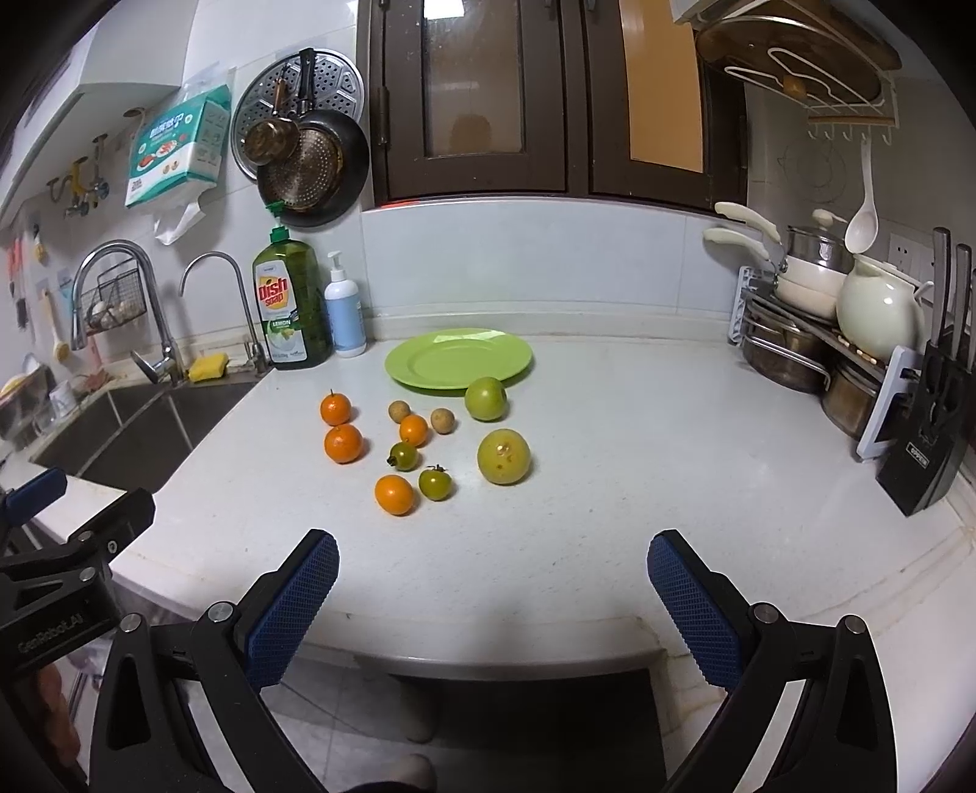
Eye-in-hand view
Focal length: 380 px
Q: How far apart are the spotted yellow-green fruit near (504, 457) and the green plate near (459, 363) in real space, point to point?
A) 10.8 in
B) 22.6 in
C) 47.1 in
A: A) 10.8 in
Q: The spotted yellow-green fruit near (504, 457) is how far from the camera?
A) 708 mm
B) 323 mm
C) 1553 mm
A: B) 323 mm
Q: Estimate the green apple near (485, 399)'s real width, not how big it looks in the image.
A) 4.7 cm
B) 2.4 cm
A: A) 4.7 cm
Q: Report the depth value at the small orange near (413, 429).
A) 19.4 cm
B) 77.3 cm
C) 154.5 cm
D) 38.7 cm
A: D) 38.7 cm
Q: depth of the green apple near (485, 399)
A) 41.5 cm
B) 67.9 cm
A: A) 41.5 cm
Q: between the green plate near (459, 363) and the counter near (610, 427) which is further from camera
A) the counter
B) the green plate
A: B) the green plate
